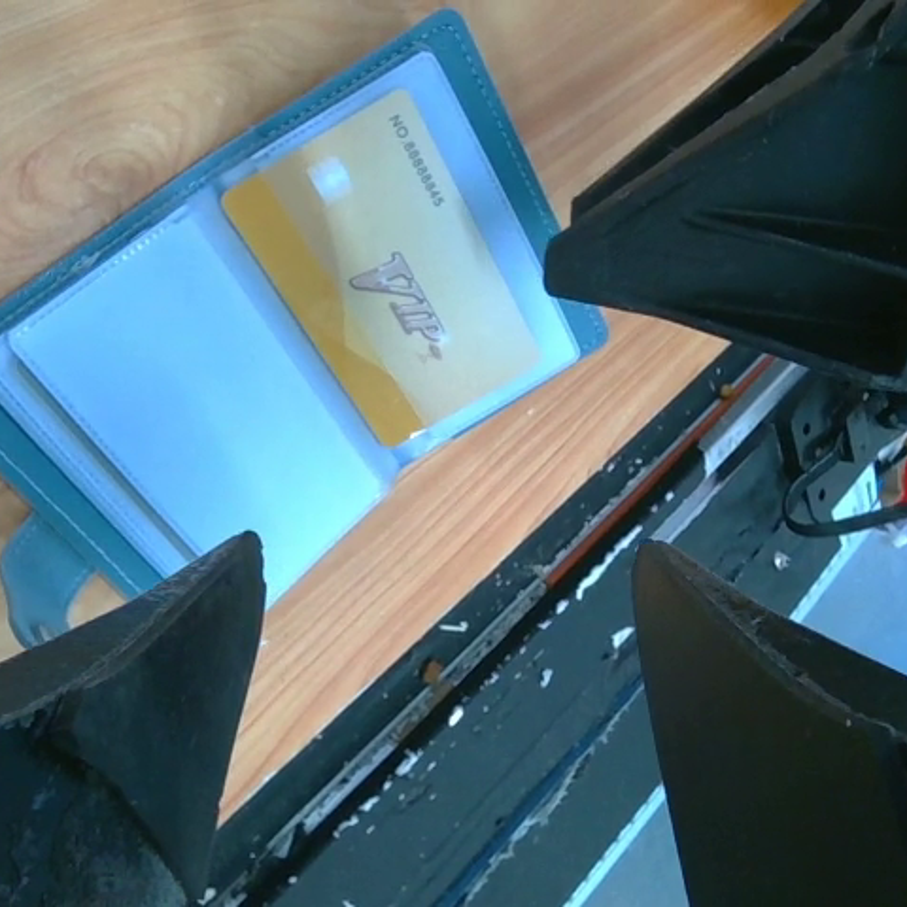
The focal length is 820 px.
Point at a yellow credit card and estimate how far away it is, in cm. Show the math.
Pixel: (354, 222)
Edge pixels: (310, 142), (467, 405)
Apparent size = √((467 - 310)² + (405 - 142)²) = 306 px
Physical size ≈ 8.4 cm
Depth = focal length · physical size / apparent size = 820 · 8.4 / 306 = 22.5 cm
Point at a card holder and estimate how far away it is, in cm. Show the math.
Pixel: (148, 388)
Edge pixels: (30, 517), (536, 183)
Apparent size = √((536 - 30)² + (517 - 183)²) = 606 px
Physical size ≈ 15.4 cm
Depth = focal length · physical size / apparent size = 820 · 15.4 / 606 = 20.8 cm
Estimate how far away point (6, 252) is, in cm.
18.2
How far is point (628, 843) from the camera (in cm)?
35.9
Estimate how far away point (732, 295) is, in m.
0.176
